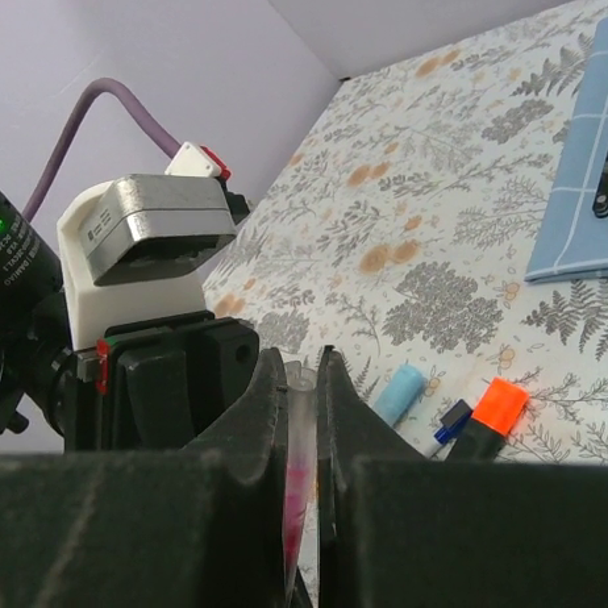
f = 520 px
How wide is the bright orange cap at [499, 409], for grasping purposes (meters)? 0.026
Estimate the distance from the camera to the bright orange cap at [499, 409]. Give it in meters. 0.332
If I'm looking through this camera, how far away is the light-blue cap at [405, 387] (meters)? 0.397
